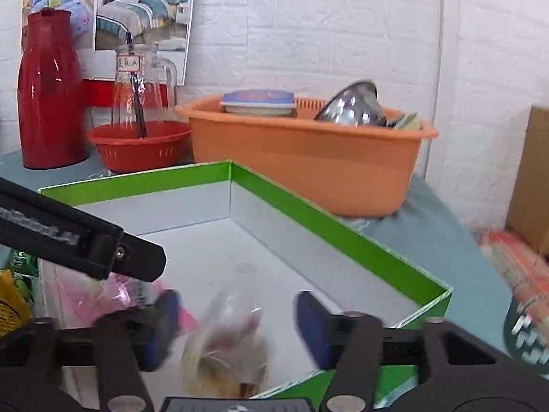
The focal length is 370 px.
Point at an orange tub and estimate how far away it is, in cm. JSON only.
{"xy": [350, 171], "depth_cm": 40.3}
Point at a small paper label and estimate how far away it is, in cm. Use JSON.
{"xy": [127, 62], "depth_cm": 54.9}
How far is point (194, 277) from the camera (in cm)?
31.6
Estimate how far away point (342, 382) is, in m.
0.064
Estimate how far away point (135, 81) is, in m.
0.568
